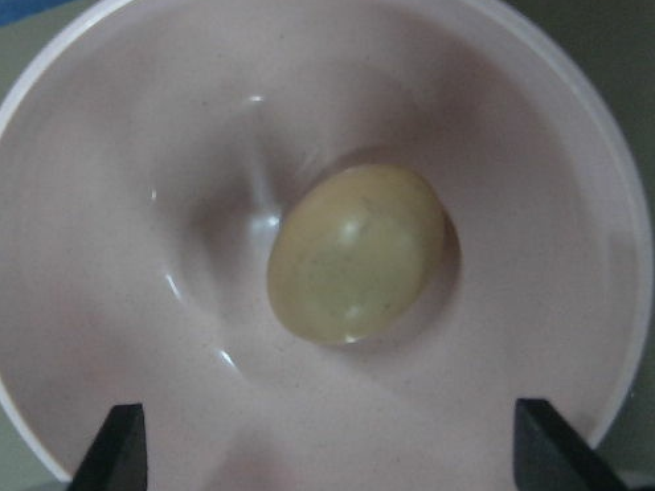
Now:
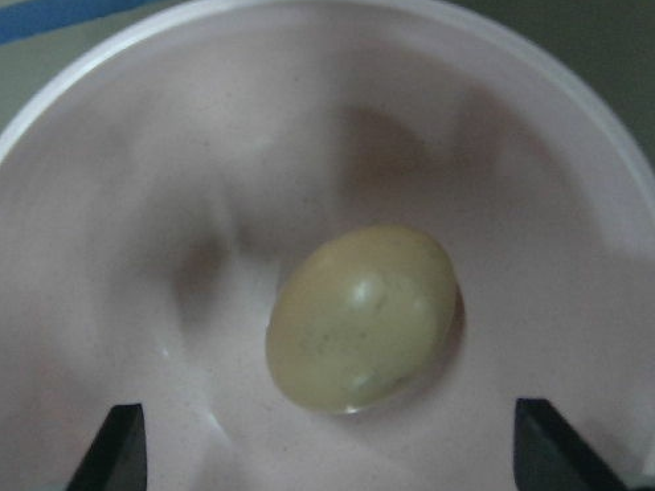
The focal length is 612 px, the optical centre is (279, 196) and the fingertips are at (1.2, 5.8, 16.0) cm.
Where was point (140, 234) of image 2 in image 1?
[152, 189]
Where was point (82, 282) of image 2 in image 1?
[100, 236]
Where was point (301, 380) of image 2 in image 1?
[302, 316]
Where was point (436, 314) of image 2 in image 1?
[422, 244]
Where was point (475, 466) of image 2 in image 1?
[470, 397]
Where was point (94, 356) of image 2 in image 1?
[118, 305]
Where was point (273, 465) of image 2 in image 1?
[286, 400]
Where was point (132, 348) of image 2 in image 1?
[152, 296]
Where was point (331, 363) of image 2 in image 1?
[328, 297]
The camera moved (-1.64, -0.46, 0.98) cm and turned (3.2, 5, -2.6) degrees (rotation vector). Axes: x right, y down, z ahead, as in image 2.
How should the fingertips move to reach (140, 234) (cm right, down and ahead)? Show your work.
Same point in image 1: (152, 189)
Lens distortion: small
Corrected for the turn = (152, 189) rotated by (-3.2, -5, 2.6) degrees = (95, 216)
Disparity in x = 95 - 140 = -45 px
Pixels from centre = 95 - 279 = -184 px
Depth = (focal length · move right - pixels from centre · move ahead) / disparity = (612 · (-1.64) - (-184) · 0.98) / (-45) = (-1003.68 - (-180.32)) / (-45) = -823.36 / (-45) = 18.3 cm
Right of the camera = (x - centre x) · depth / focal length = (140 - 279) · 18.3 / 612 = -4.2 cm
Down from the camera = (y - centre y) · depth / focal length = (234 - 196) · 18.3 / 612 = 1.1 cm
Offset = (right, down, depth) - fingertips = (-4.2, 1.1, 18.3) - (1.2, 5.8, 16.0) = (-5.4, -4.7, 2.3) cm
Would the fingertips close on that exact spot? no
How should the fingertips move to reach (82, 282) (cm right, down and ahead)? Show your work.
Same point in image 1: (100, 236)
Lens distortion: small
Corrected for the turn = (100, 236) rotated by (-3.2, -5, 2.6) degrees = (37, 263)
Disparity in x = 37 - 82 = -45 px
Pixels from centre = 37 - 279 = -242 px
Depth = (focal length · move right - pixels from centre · move ahead) / disparity = (612 · (-1.64) - (-242) · 0.98) / (-45) = (-1003.68 - (-237.16)) / (-45) = -766.52 / (-45) = 17.0 cm
Right of the camera = (x - centre x) · depth / focal length = (82 - 279) · 17.0 / 612 = -5.5 cm
Down from the camera = (y - centre y) · depth / focal length = (282 - 196) · 17.0 / 612 = 2.4 cm
Offset = (right, down, depth) - fingertips = (-5.5, 2.4, 17.0) - (1.2, 5.8, 16.0) = (-6.7, -3.4, 1.0) cm
Would the fingertips close on that exact spot? no
